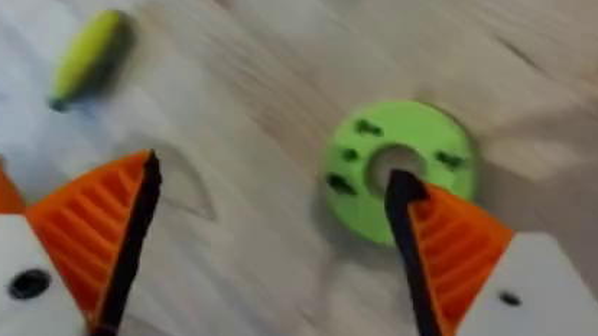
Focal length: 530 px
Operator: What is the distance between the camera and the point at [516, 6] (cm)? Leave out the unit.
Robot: 30.9
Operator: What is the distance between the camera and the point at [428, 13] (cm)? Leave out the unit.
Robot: 32.6
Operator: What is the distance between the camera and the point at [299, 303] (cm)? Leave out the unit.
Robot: 36.8
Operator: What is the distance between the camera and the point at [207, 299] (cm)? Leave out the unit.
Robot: 39.3
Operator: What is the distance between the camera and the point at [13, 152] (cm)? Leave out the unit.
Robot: 45.9
